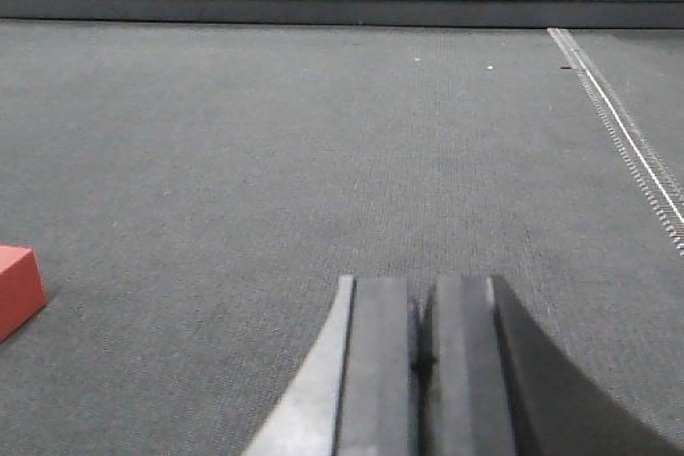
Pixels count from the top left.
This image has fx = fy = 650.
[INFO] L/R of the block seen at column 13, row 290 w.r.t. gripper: left
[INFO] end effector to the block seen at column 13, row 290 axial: 7.0 inches
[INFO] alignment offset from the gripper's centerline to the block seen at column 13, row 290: left by 7.7 inches, down by 4.5 inches
